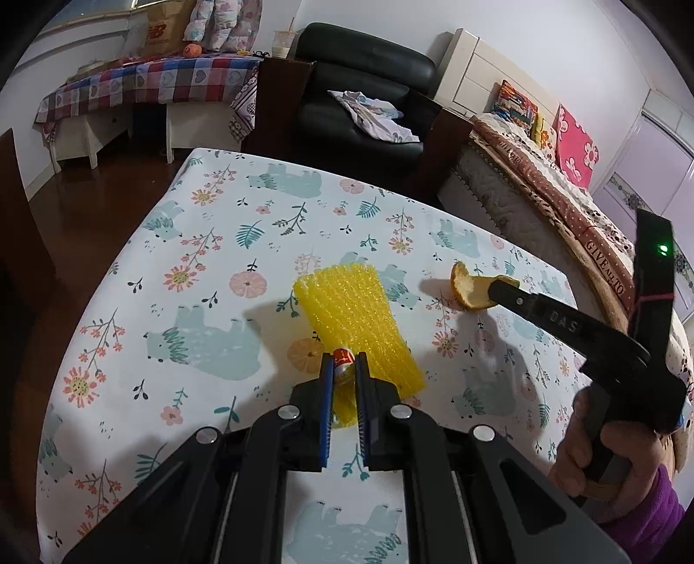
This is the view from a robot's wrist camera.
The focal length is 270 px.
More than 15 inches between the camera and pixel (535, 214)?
Yep.
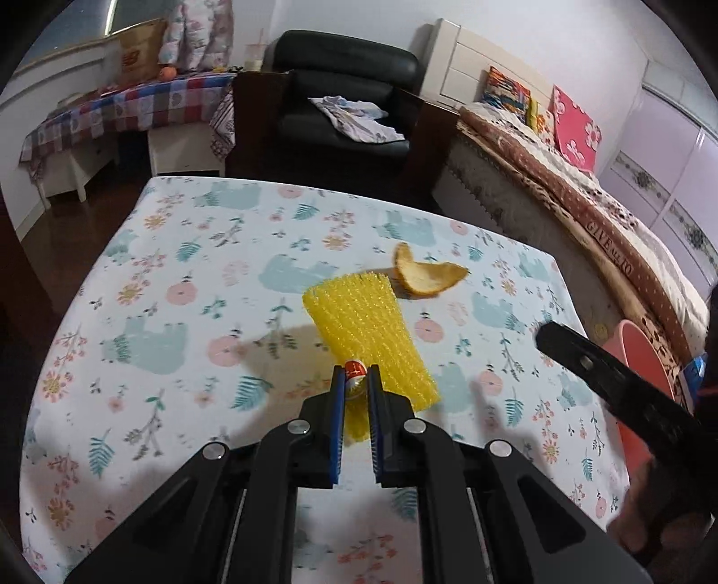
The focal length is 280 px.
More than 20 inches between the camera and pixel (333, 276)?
Nope.
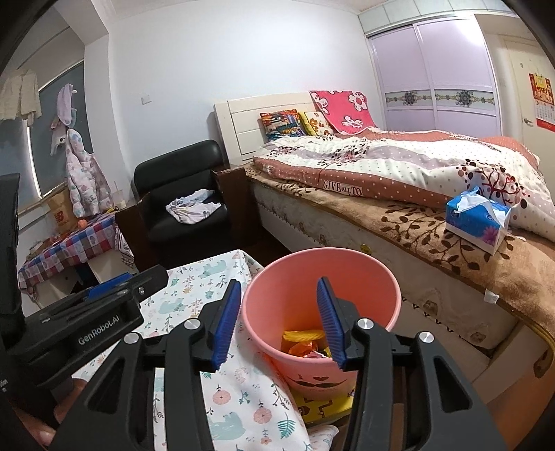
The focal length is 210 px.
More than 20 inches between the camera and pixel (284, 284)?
Nope.
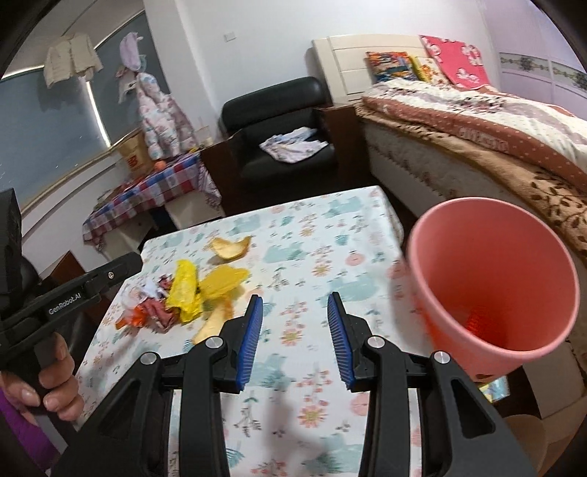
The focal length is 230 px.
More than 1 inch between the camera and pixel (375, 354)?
Yep.
